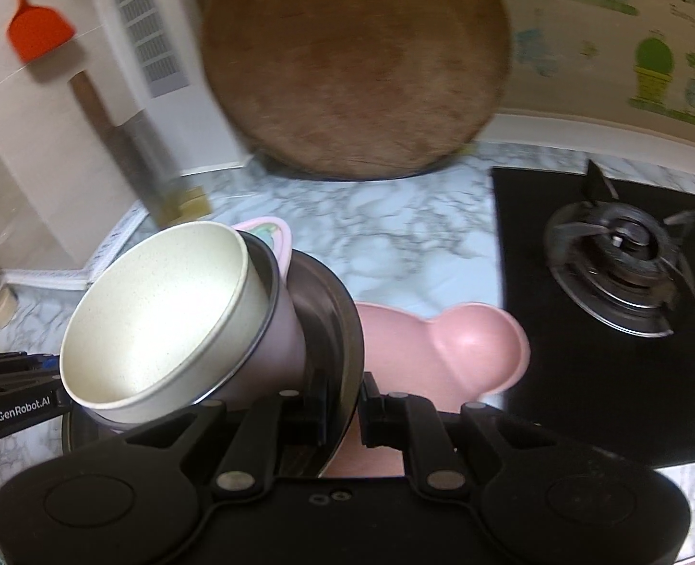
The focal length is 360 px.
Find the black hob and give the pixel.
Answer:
(614, 304)

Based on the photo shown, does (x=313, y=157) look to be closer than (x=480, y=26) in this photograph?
No

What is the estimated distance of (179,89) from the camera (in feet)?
1.388

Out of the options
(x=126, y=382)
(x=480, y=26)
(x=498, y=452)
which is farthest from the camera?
(x=480, y=26)

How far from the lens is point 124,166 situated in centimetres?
42.7

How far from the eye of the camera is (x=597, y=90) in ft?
1.299

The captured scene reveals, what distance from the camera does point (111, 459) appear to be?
5.3 cm

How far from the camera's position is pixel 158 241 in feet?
0.527

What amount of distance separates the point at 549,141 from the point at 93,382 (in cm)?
64.1

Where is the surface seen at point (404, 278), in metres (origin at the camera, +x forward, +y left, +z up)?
(0.370, -0.059, 0.005)

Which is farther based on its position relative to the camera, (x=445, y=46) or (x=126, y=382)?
(x=445, y=46)

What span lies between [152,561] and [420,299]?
0.332 metres

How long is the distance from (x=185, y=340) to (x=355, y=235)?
289mm

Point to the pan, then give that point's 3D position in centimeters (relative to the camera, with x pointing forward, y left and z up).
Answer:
(345,314), at (15.0, 0.1, -1.3)

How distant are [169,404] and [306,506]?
0.072m

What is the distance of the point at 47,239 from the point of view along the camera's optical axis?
1.158 feet

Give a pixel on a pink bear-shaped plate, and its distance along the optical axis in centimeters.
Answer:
(446, 347), 25.5 centimeters

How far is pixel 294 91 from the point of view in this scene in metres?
0.403

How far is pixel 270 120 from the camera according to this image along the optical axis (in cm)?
44.1

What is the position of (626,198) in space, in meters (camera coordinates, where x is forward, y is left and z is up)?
(0.382, -0.394, 0.123)
